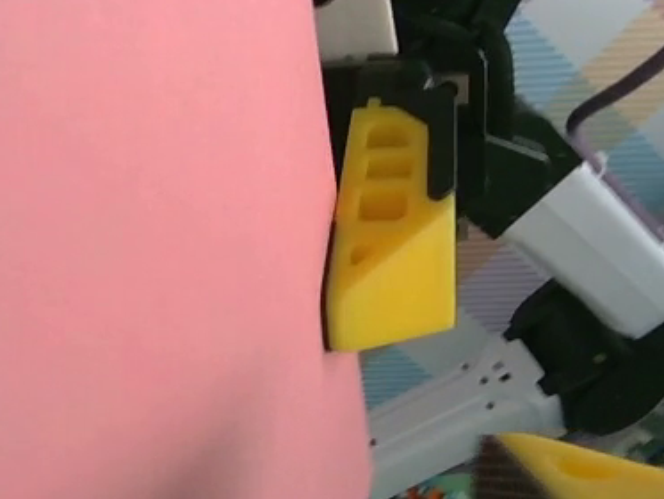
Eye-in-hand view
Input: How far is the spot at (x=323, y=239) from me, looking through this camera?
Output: 15.2 cm.
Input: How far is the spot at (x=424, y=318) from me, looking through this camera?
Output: 16.0 cm.
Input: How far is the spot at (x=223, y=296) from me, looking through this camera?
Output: 10.1 cm.
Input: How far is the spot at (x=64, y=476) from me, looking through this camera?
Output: 6.4 cm.
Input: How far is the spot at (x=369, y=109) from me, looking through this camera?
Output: 18.2 cm.
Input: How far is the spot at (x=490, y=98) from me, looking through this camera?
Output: 29.3 cm.
